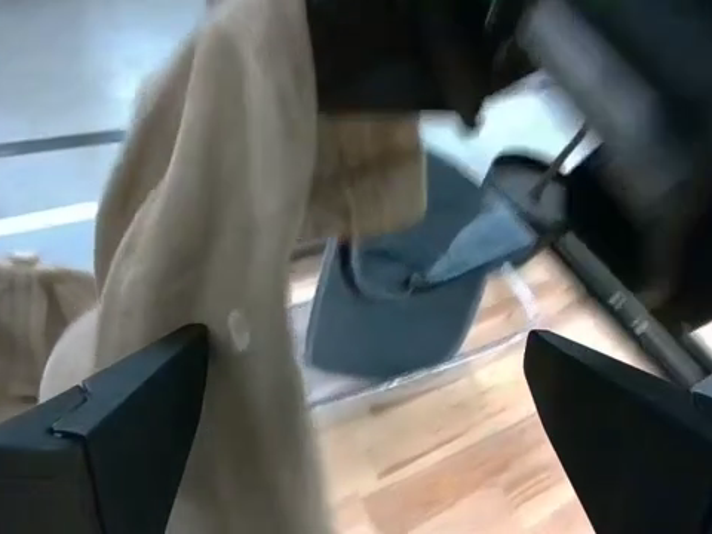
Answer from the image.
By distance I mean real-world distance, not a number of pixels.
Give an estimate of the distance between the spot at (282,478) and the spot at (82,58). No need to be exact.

232 centimetres

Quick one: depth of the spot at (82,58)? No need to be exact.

193 centimetres

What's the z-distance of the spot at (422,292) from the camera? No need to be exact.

44 centimetres

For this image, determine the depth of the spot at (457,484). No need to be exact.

41 centimetres

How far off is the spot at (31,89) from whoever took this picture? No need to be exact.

175 centimetres

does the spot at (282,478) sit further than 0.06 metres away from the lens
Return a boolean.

true

